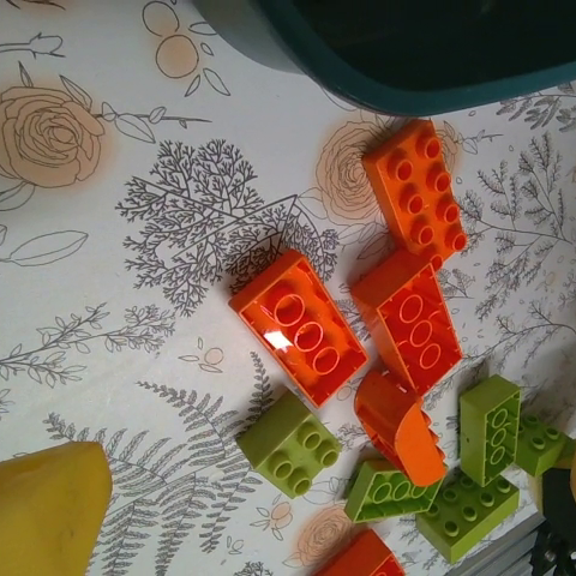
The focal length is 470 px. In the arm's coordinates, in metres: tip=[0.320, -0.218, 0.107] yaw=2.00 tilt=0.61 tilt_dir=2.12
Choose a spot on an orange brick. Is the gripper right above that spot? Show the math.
Orange brick: pixel (286, 305)
Going straight down, the gripper lands at: (187, 308)
Error right in the image ≈ 0.034 m
Error up in the image ≈ -0.006 m
Image right, in the arm's axes = (cos(yaw), sin(yaw)) = (cos(2.00), sin(2.00)) = (-0.416, 0.909)
Image up, in the arm's axes = (-sin(yaw), cos(yaw)) = (-0.909, -0.416)
Move = error right * image right + error up * image up = 0.034 * (-0.416, 0.909) + (-0.006) * (-0.909, -0.416) = (-0.009, 0.033) m
Target = tip + move = (0.320, -0.218) + (-0.009, 0.033) = (0.311, -0.185) m
Length of the move = sqrt((-0.009)^2 + 0.033^2) = 0.034 m
Lined up (within 0.02 m)? 0.034 >= 0.02, so no
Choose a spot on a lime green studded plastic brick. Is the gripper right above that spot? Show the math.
Lime green studded plastic brick: pixel (288, 447)
Going straight down, the gripper lands at: (187, 308)
Error right in the image ≈ 0.026 m
Error up in the image ≈ -0.063 m
Image right, in the arm's axes = (cos(yaw), sin(yaw)) = (cos(2.00), sin(2.00)) = (-0.416, 0.909)
Image up, in the arm's axes = (-sin(yaw), cos(yaw)) = (-0.909, -0.416)
Move = error right * image right + error up * image up = 0.026 * (-0.416, 0.909) + (-0.063) * (-0.909, -0.416) = (0.046, 0.050) m
Target = tip + move = (0.320, -0.218) + (0.046, 0.050) = (0.366, -0.168) m
Length of the move = sqrt(0.046^2 + 0.050^2) = 0.068 m
Lined up (within 0.02 m)? 0.068 >= 0.02, so no
